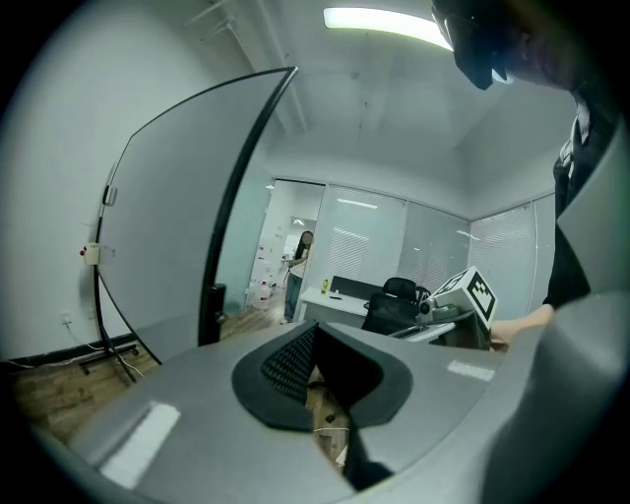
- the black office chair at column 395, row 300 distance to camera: 1.30 metres
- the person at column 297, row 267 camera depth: 2.29 metres
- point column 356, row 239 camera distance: 2.12 metres
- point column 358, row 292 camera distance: 2.02 metres
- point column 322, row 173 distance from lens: 2.26 metres
